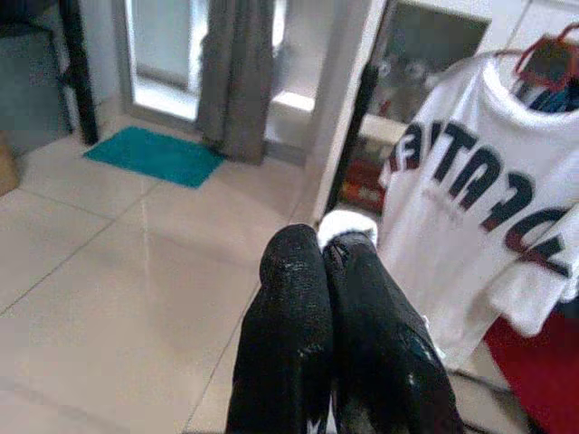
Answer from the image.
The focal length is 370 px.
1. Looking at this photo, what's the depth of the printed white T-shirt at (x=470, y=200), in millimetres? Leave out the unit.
582
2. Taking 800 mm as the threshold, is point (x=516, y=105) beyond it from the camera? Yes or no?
No
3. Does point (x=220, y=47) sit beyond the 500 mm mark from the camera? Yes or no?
Yes
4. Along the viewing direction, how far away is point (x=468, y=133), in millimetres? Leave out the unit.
578
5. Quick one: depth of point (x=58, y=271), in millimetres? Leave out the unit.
915
